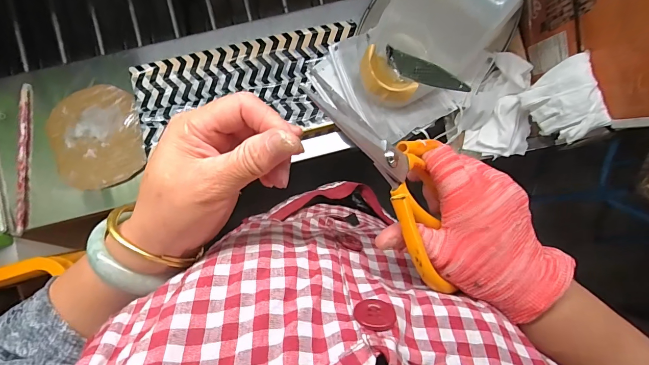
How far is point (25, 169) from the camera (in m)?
0.51
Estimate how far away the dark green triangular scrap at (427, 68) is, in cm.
42.4
